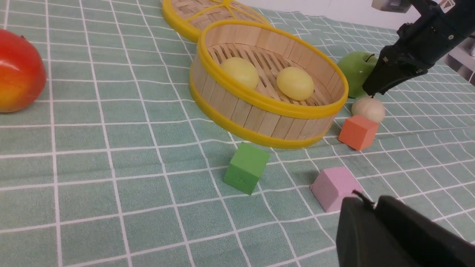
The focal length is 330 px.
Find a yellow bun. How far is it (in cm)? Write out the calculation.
Location: (294, 79)
Endpoints: (278, 74), (313, 92)
Size in the image = √((313 − 278)² + (92 − 74)²) = 39 px
Real size ≈ 5.5 cm
Distance from the camera = focal length × real size ÷ size in the image = 330 × 5.5 ÷ 39 = 46.5 cm
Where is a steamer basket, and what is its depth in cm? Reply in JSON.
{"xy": [281, 122], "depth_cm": 39.7}
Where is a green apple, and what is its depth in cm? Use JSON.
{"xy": [357, 64], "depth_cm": 54.2}
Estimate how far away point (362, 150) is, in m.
0.487
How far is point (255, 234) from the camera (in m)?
0.317
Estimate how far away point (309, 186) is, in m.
0.391
